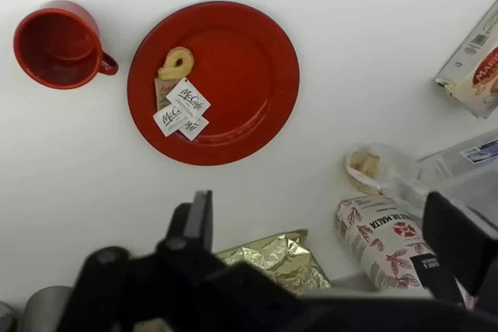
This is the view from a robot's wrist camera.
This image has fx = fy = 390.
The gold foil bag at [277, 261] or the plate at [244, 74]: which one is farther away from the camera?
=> the gold foil bag
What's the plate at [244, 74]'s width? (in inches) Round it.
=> about 10 inches
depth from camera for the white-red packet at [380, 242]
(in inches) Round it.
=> about 25 inches
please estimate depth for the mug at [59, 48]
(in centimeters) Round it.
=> about 48 centimeters
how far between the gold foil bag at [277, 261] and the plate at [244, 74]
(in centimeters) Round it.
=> about 38 centimeters
